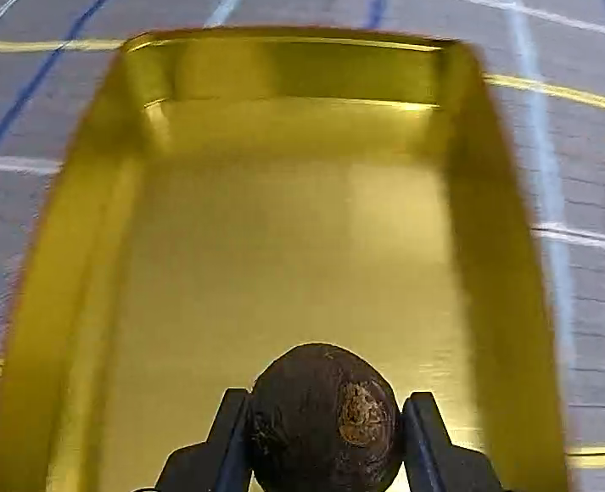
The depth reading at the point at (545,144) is 265 mm.
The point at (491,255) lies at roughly 207 mm from the camera.
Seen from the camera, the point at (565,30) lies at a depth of 336 mm.
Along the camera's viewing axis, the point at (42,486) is 162 mm out.
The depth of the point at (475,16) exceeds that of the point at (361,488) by 237 mm.
